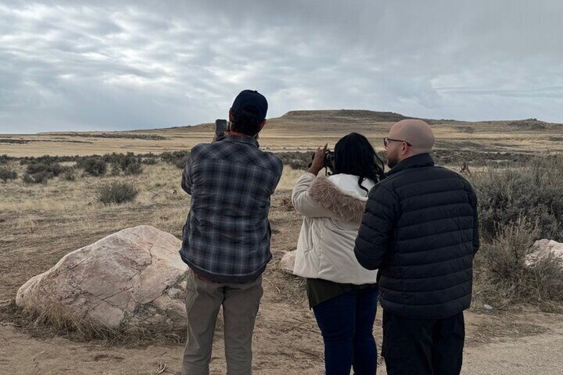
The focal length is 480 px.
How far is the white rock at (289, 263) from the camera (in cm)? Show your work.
Edge pixels: (293, 250), (289, 274)
Real size ≈ 29.7 cm
Size in pixels = sqrt((293 - 289)^2 + (274 - 250)^2) = 24 px
Distance from the camera = focal length * real size / size in pixels = 480 * 29.7 / 24 = 594.0 cm
